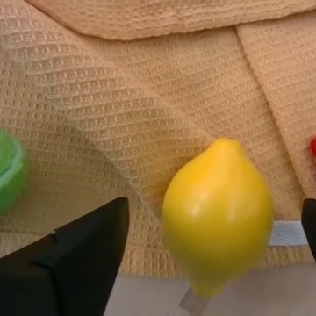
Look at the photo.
Depth reading at the orange-yellow waffle cloth at pixel (127,104)?
(A) 4.3 inches
(B) 8.4 inches
=> A
how far is it the yellow lemon at pixel (217,213) to the orange-yellow waffle cloth at pixel (127,104)
(A) 0.2 inches
(B) 0.4 inches
(C) 1.0 inches
(D) 2.1 inches
=> D
What's the minimum gripper opening that fits around the yellow lemon at pixel (217,213)?
(A) 1.8 inches
(B) 3.9 inches
(C) 8.6 inches
=> A
I'd like the distance from the camera to the yellow lemon at pixel (217,213).
(A) 8.4 inches
(B) 3.9 inches
=> B
